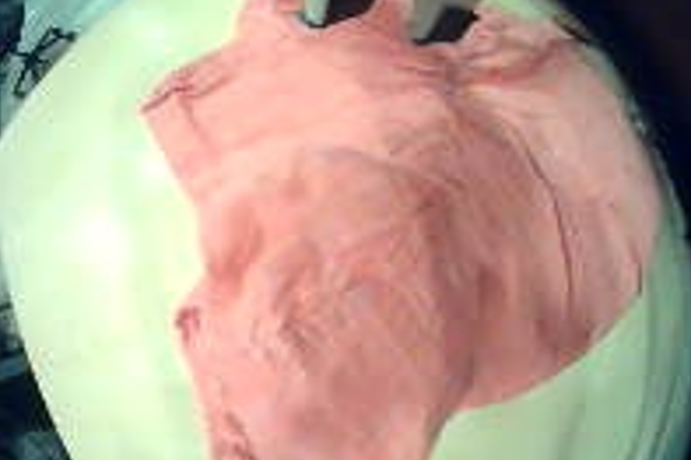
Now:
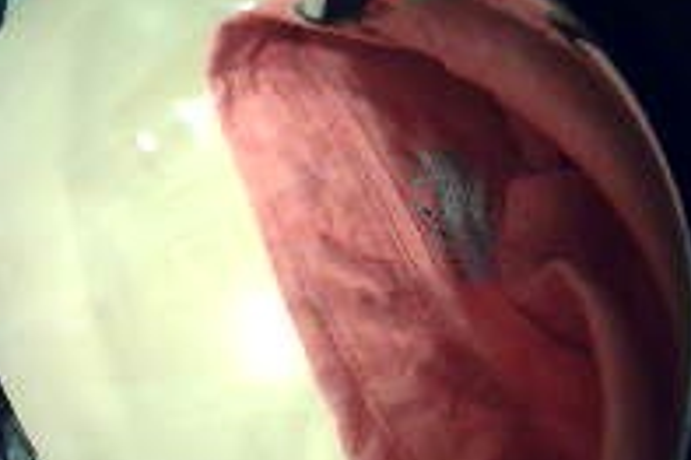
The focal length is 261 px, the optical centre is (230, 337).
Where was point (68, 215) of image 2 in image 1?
[149, 319]
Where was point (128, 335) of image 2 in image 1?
[195, 405]
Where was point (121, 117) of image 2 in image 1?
[195, 263]
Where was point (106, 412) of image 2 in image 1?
[167, 451]
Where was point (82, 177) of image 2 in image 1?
[162, 296]
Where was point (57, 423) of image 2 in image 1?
[114, 455]
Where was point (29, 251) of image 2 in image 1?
[106, 331]
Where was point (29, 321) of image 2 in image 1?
[100, 380]
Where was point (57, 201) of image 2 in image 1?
[138, 306]
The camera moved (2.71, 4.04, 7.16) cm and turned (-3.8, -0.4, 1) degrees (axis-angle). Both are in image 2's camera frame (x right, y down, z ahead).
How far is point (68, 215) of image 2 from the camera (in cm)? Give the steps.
In image 1: (149, 319)
Lens distortion: too large to triangulate
Depth by eye ≈ 11.9 cm
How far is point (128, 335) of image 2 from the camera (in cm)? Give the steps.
In image 1: (195, 405)
Lens distortion: small
Without the rotation = (195, 405) rotated by (3.8, 0.4, -1) degrees = (198, 387)
Parallax in x = 198 − 128 = 70 px
Pixels from centre = 198 − 230 = -32 px
Depth = (focal length × move right − pixels from centre × move ahead) / parallax = (261 × 2.71 − (-32) × 7.16) / 70 = (707.31 − (-229.12)) / 70 = 936.43 / 70 = 13.4 cm
